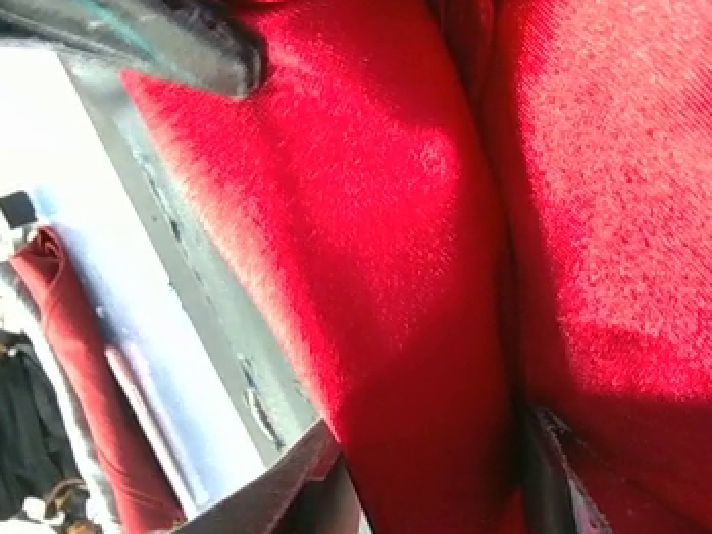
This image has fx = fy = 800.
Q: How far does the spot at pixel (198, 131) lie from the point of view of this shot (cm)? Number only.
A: 11.6
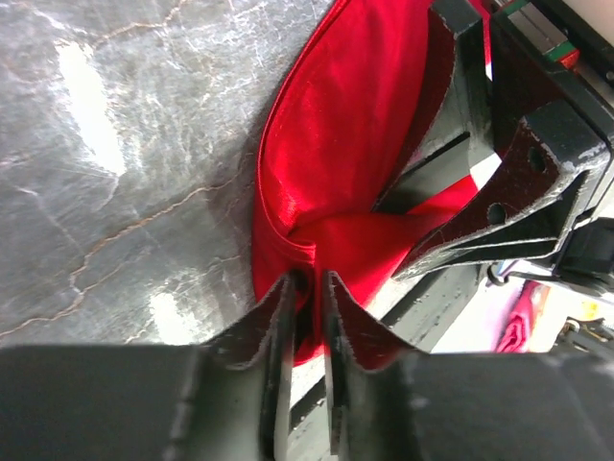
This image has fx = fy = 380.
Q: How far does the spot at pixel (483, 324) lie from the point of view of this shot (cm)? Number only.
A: 64.1
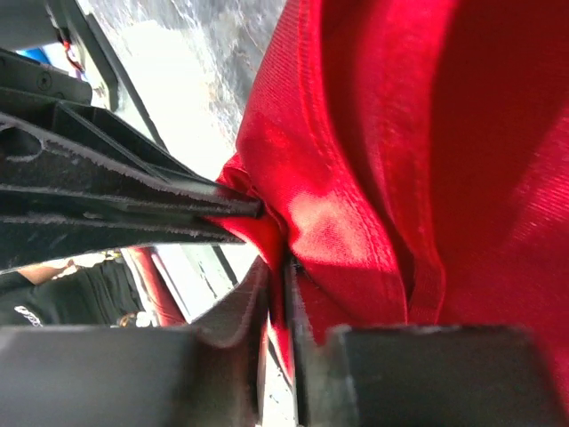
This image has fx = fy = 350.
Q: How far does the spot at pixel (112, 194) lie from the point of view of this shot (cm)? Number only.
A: 10.3
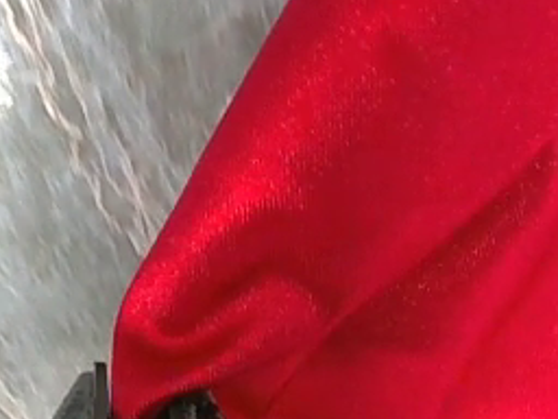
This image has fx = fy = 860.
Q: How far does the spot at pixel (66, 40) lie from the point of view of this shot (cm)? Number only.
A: 13.9
